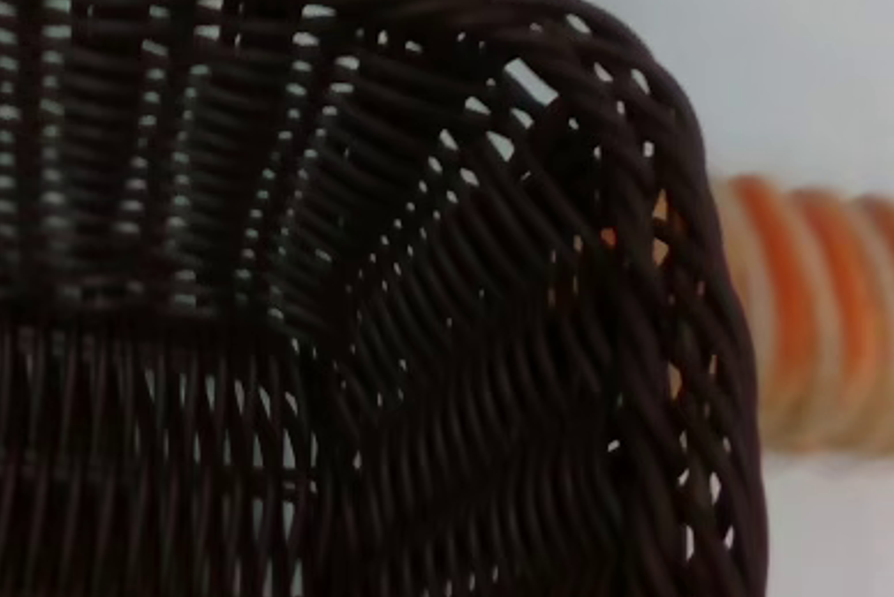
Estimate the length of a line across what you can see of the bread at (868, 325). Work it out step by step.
Real size ≈ 5.7 cm
Endpoints: (868, 197), (868, 455)
Size in the image = 455 - 197 = 258 px
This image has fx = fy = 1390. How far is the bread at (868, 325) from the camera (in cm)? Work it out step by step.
Depth = focal length * real size / size in the image = 1390 * 5.7 / 258 = 30.7 cm
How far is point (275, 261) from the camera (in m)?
0.273
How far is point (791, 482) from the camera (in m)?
0.322
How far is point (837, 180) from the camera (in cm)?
37.4
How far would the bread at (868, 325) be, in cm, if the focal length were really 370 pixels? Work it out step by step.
Depth = focal length * real size / size in the image = 370 * 5.7 / 258 = 8.2 cm
